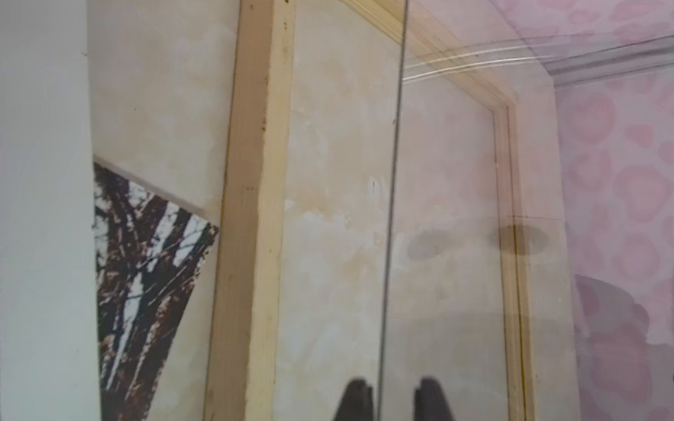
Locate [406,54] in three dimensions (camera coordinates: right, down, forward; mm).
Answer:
(48, -100, 336)

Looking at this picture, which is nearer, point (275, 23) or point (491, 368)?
point (275, 23)

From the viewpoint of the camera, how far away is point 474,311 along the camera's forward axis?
413mm

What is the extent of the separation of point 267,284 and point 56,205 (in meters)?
0.077

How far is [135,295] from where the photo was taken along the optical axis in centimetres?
18.3

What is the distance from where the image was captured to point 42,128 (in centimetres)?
15.5

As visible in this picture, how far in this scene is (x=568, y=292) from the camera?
0.640m

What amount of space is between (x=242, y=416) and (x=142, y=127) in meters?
0.100

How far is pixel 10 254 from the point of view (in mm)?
149

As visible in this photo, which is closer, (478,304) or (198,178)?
(198,178)

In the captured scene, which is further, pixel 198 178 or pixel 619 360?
pixel 619 360

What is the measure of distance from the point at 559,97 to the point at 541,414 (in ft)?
1.413

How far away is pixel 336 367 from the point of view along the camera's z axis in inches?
10.52

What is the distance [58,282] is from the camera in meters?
0.160

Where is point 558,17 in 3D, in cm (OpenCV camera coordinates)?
(27.8, -22.6, 59.2)

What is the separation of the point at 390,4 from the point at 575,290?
56.4 centimetres

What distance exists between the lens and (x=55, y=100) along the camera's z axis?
0.521 feet
